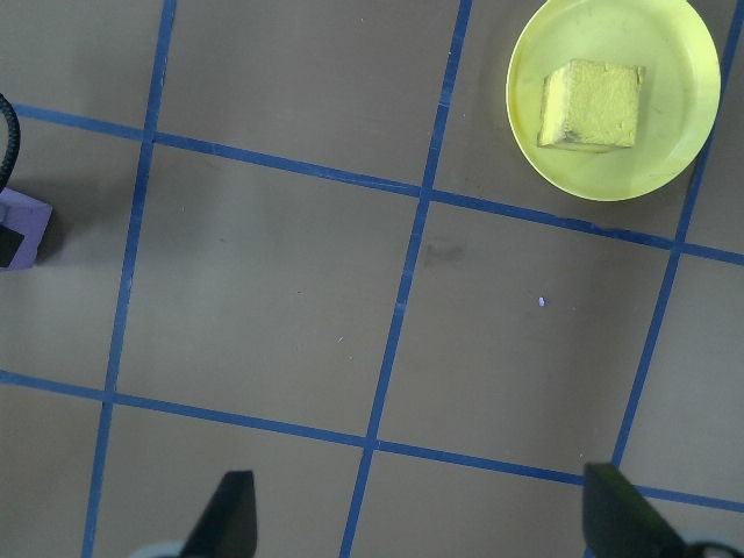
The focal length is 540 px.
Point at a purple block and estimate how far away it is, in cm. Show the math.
Position in the image: (24, 214)
Opposite edges: (26, 195), (26, 267)
Size in pixels = 267 - 195 = 72 px
True size ≈ 6.1 cm
Depth = focal length × true size / size in pixels = 540 × 6.1 / 72 = 45.8 cm
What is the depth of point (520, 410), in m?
0.511
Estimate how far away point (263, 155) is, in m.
0.467
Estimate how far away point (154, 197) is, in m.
0.469
